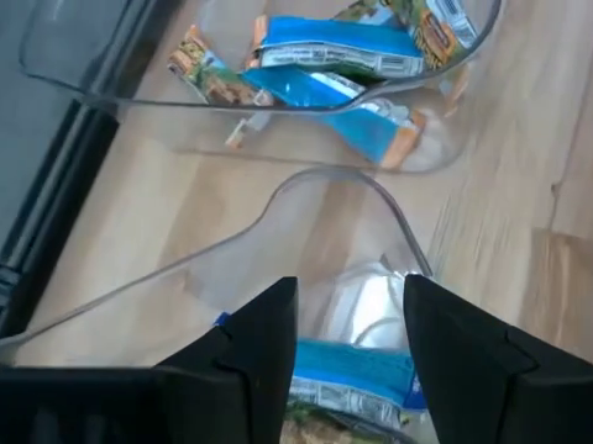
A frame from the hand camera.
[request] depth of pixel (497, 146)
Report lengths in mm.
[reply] 223
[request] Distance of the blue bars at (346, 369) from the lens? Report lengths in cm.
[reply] 19.8
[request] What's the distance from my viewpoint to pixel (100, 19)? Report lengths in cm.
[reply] 36.4
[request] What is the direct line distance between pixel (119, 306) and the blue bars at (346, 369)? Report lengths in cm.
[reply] 17.7
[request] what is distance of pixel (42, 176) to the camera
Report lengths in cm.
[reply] 34.1
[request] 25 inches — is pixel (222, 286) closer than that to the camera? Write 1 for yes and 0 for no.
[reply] 1
